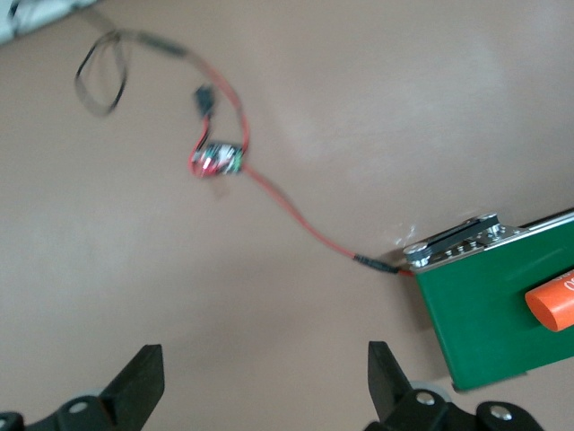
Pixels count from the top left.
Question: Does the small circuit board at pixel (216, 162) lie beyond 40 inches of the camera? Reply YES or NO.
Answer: NO

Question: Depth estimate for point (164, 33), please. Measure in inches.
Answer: 17.8 inches

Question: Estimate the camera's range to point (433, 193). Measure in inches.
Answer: 17.7 inches

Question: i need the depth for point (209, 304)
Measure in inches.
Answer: 18.8 inches

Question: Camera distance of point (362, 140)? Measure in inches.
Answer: 17.7 inches

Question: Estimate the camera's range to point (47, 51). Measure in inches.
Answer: 18.2 inches

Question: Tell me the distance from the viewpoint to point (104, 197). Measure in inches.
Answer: 18.7 inches

